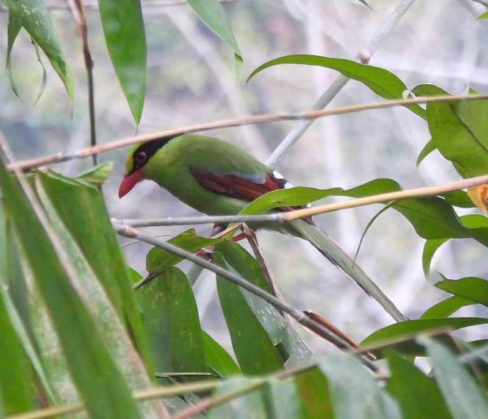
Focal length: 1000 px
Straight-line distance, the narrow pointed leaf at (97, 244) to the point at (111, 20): 28.3 cm.
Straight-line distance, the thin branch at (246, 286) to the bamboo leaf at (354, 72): 29.1 cm.
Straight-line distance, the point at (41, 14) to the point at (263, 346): 42.2 cm.
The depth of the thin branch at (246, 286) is 98.2 cm.
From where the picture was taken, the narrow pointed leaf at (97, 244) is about 87.0 cm away.
